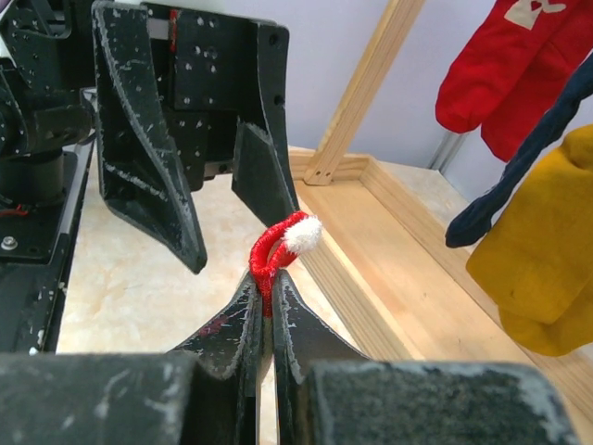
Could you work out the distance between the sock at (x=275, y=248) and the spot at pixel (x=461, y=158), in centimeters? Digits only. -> 86.4
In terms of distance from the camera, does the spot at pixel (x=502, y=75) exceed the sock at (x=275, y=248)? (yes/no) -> yes
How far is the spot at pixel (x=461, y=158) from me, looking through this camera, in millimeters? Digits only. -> 913
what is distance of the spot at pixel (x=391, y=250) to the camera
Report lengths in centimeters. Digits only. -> 59.1
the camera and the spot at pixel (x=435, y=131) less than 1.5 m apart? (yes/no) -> yes
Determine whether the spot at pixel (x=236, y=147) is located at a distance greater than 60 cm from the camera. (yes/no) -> no
